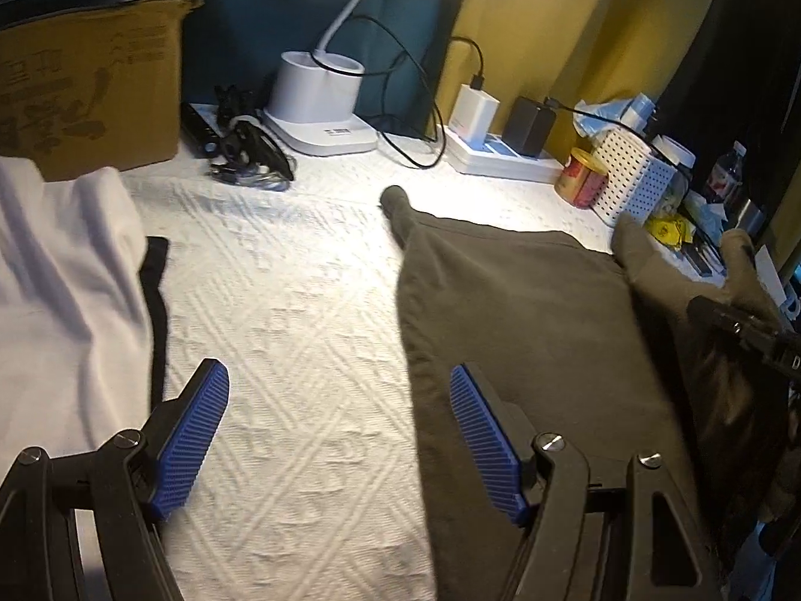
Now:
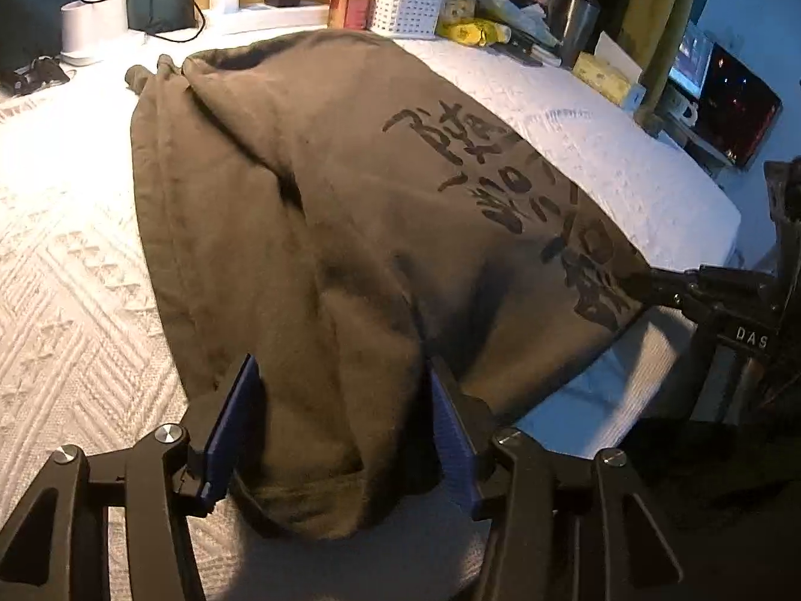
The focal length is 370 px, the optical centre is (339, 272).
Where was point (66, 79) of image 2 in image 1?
[289, 175]
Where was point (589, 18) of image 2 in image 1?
[756, 223]
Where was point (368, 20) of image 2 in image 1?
[595, 198]
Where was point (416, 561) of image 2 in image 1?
out of view
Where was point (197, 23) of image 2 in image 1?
[432, 139]
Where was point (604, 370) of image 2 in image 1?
out of view
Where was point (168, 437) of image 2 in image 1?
on the gripper
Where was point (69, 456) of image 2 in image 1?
on the gripper
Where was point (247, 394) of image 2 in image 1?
on the gripper
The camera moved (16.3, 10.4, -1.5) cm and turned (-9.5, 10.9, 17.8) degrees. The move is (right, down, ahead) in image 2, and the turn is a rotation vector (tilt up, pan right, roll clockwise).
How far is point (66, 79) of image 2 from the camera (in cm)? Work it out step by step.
Match in image 1: (289, 175)
Lens distortion: too large to triangulate
Depth ≈ 26.1 cm
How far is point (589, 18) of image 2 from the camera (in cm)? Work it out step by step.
Match in image 1: (756, 223)
Lens distortion: too large to triangulate
Depth ≈ 45.0 cm
